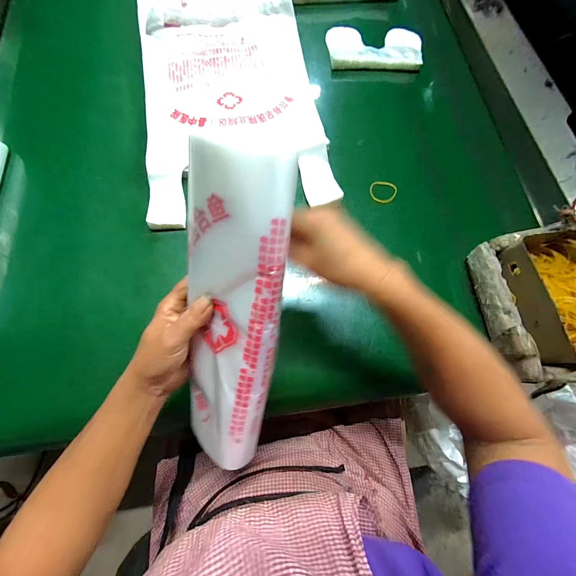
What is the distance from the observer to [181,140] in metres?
0.470

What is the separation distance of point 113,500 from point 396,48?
0.839 metres

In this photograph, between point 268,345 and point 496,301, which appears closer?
point 268,345

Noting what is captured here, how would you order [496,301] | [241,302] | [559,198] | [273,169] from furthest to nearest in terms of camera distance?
1. [559,198]
2. [496,301]
3. [241,302]
4. [273,169]

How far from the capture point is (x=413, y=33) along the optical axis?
576mm

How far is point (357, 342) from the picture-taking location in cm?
39.7

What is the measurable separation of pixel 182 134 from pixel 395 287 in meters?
0.445

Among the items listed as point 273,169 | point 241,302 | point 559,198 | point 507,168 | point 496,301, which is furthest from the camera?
point 507,168

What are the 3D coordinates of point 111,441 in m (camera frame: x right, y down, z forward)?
(-0.162, 0.141, 0.256)

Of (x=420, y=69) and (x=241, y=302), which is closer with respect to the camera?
(x=241, y=302)

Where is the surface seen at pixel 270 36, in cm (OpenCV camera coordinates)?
(-3.4, -49.2, 54.4)

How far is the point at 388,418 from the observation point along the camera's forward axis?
0.480m

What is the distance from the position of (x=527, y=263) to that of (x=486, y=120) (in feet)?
1.048

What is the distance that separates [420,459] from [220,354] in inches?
28.34

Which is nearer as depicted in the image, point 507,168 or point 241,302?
point 241,302

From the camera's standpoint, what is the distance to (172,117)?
48.4 cm

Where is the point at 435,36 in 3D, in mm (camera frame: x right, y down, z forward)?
(299, -510, 564)

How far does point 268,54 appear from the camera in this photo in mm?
530

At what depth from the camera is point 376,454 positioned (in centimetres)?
44.6

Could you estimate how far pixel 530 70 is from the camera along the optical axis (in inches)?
18.59

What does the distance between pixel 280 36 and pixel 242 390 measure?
653 mm

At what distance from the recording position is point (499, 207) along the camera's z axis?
50.4 cm

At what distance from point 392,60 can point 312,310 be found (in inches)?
21.04
